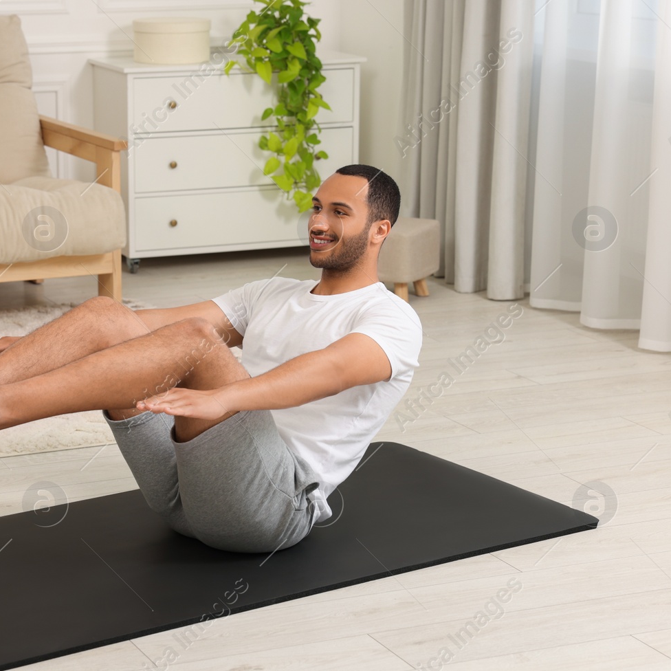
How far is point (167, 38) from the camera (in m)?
4.41
